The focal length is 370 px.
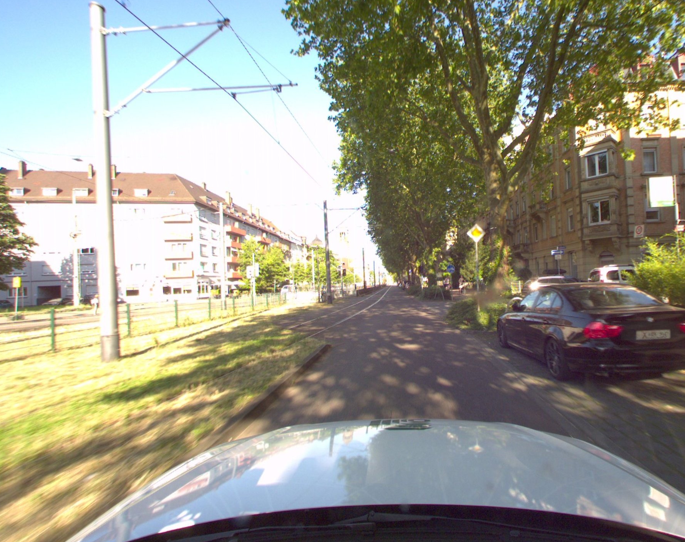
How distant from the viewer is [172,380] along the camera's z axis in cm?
663

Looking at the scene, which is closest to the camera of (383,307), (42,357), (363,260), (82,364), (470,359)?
(470,359)

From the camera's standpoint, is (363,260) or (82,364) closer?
(82,364)

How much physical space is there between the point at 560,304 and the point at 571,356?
2.91 ft

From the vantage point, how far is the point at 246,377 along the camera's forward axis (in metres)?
6.51

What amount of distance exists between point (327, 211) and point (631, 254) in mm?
22712

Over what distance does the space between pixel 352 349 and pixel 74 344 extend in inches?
366

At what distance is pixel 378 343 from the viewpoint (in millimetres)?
9525

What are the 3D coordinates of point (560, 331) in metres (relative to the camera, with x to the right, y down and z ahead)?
(3.18, 0.86, 5.00)

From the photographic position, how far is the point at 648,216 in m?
26.8

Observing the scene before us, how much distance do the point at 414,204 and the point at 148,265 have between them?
155 feet

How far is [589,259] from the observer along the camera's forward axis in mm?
27097

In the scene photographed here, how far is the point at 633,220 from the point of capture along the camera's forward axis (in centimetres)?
2468

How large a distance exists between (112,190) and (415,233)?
37.3m

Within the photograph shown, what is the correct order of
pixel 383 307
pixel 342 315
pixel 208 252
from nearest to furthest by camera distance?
pixel 342 315 < pixel 383 307 < pixel 208 252

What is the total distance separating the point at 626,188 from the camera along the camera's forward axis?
25081 millimetres

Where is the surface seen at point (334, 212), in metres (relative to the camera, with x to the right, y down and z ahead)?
(-0.34, -4.33, 28.38)

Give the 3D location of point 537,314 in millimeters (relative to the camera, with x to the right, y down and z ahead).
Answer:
(3288, 717, 5827)

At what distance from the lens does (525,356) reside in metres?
6.85

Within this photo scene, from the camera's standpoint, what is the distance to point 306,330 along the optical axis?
1320 centimetres

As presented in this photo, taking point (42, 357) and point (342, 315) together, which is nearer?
point (42, 357)

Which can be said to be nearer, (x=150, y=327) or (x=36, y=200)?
(x=150, y=327)

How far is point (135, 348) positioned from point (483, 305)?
10.00 meters
